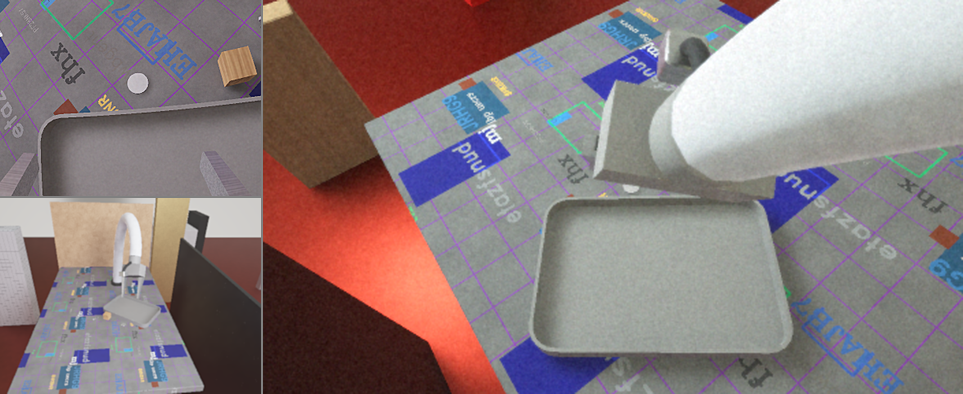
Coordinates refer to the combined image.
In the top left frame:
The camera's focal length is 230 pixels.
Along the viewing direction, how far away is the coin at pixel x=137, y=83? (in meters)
Along the camera's viewing axis, the coin at pixel x=137, y=83 is 0.24 meters out.
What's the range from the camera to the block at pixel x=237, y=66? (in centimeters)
The block at pixel x=237, y=66 has a depth from the camera of 19 centimeters.
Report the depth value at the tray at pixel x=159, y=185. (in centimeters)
The depth of the tray at pixel x=159, y=185 is 22 centimeters.
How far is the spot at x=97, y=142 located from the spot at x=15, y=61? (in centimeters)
A string stretched from the spot at x=97, y=142 to the spot at x=15, y=61 would measure 16 centimeters.
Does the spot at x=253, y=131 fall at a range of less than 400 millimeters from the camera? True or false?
true
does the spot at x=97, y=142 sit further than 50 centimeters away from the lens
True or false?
false
